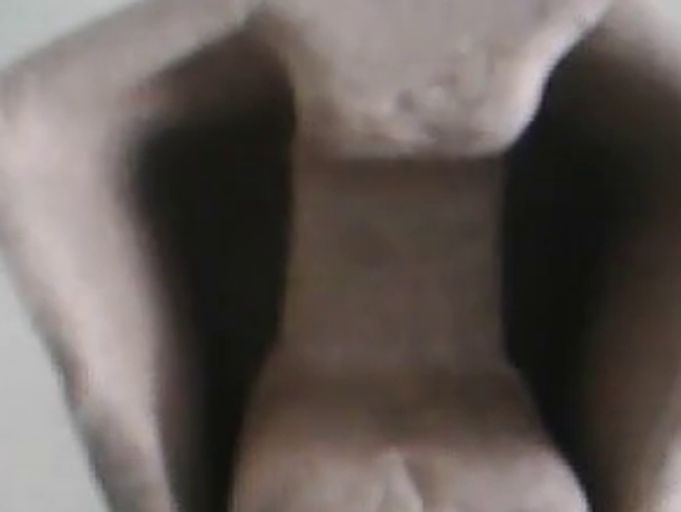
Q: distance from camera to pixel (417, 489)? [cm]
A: 7.7 cm
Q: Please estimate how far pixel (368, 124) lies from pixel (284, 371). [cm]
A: 2.1 cm
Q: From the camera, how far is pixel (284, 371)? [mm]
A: 85 mm
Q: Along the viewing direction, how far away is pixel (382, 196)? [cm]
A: 8.3 cm
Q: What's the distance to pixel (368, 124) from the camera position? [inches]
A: 2.9 in
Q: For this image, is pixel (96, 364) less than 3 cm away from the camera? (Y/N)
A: N
